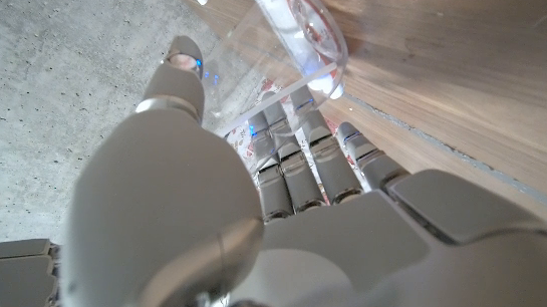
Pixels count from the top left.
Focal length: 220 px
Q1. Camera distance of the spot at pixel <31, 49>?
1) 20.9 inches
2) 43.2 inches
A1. 1

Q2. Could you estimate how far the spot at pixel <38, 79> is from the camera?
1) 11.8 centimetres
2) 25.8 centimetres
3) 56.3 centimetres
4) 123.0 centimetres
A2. 3

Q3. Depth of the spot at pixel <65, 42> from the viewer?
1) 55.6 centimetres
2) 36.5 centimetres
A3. 1

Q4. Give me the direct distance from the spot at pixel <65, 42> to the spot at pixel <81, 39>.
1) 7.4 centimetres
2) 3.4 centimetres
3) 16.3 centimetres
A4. 2

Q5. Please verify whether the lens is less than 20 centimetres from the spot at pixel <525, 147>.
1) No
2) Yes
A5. 2

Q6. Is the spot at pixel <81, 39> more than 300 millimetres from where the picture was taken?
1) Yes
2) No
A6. 1

